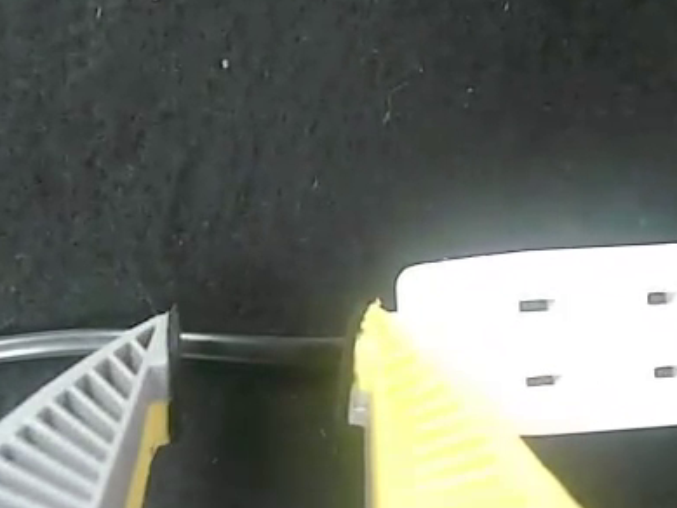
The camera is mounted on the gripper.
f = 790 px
Please estimate how far the surface at x=105, y=185 lies from the surface at x=136, y=169. I need it in m. Answer: 0.006 m
The white socket block @ x=556, y=338 is less than 0.31 m from camera, true? True or false? Answer: true
Using depth, how far is the surface at x=658, y=274 from the white socket block @ x=556, y=338, in m? Answer: 0.020 m
